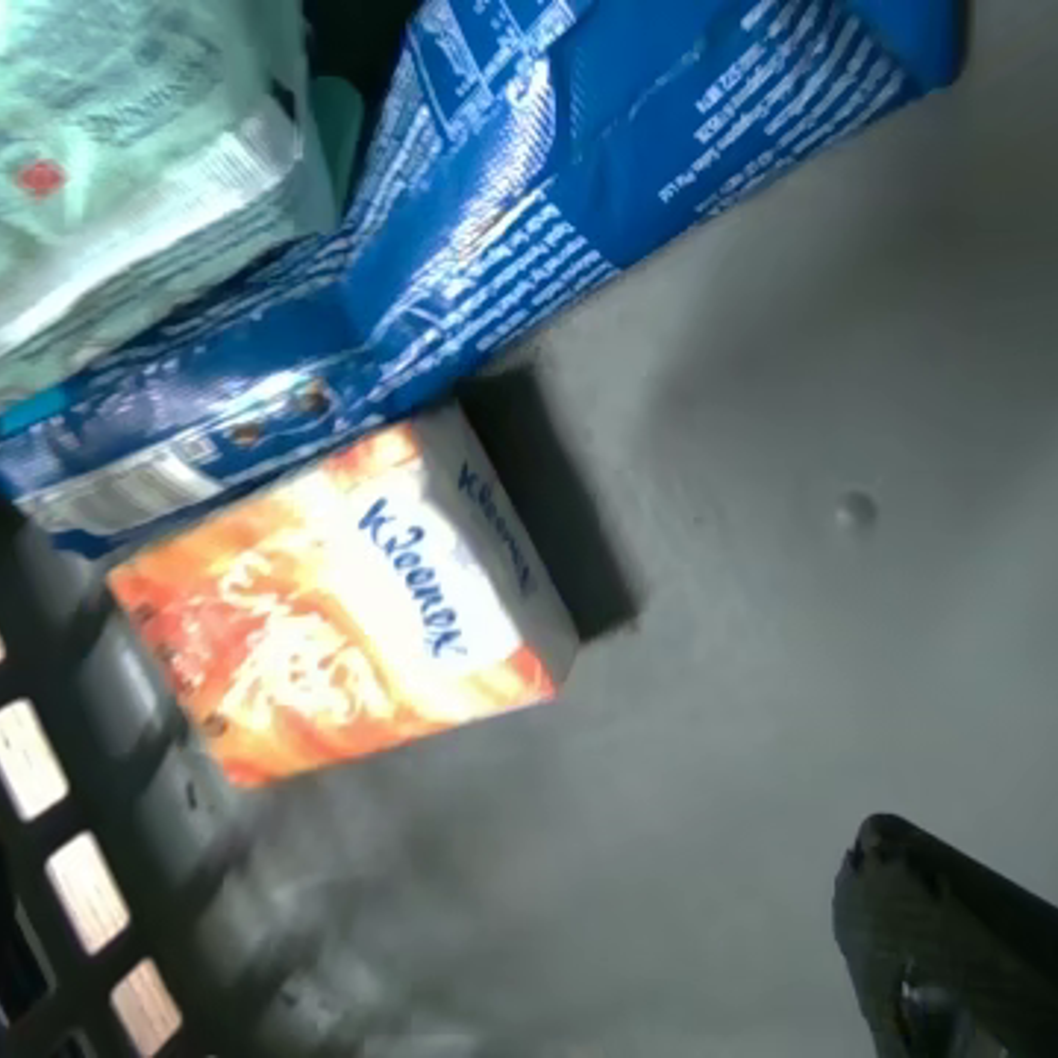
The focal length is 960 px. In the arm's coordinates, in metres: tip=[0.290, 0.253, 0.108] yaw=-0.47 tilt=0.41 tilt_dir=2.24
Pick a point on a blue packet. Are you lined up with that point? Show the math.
Blue packet: pixel (592, 119)
Spot straight below the gripper: (594, 584)
Gap right in the image ~ 0.002 m
Gap up in the image ~ 0.075 m
Image right, in the arm's axes = (cos(yaw), sin(yaw)) = (cos(-0.47), sin(-0.47)) = (0.892, -0.453)
Image up, in the arm's axes = (-sin(yaw), cos(yaw)) = (0.453, 0.892)
Move = gap right * image right + gap up * image up = 0.002 * (0.892, -0.453) + 0.075 * (0.453, 0.892) = (0.036, 0.066) m
New position = tip + move = (0.290, 0.253) + (0.036, 0.066) = (0.326, 0.319) m
Distance to move = sqrt(0.036**2 + 0.066**2) = 0.075 m
Lined up (within 0.02 m)? 0.075 >= 0.02, so no
